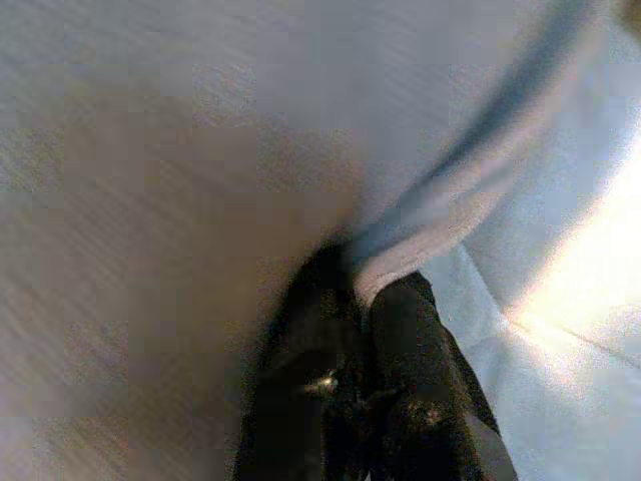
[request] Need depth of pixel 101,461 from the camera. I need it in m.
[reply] 0.062
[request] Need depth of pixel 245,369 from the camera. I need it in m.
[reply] 0.065
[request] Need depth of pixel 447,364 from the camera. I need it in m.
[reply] 0.062
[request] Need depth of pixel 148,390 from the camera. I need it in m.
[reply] 0.063
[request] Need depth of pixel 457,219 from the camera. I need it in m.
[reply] 0.077
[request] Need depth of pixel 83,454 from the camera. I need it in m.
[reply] 0.062
